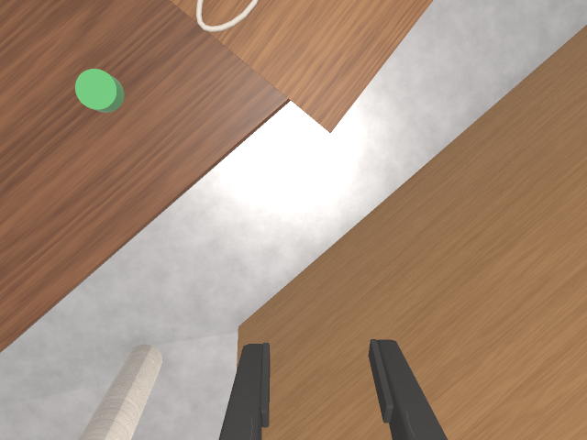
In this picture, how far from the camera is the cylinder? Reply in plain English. The cylinder has a depth from the camera of 34.2 cm.
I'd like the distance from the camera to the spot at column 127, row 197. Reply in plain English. The spot at column 127, row 197 has a depth from the camera of 37.8 cm.
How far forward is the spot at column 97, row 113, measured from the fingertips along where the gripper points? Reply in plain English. The forward offset of the spot at column 97, row 113 from the gripper's fingertips along the gripper's pointing direction is 27.7 cm.
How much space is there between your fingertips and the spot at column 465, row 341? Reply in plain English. Straight-line range from the fingertips to the spot at column 465, row 341: 41.4 cm.
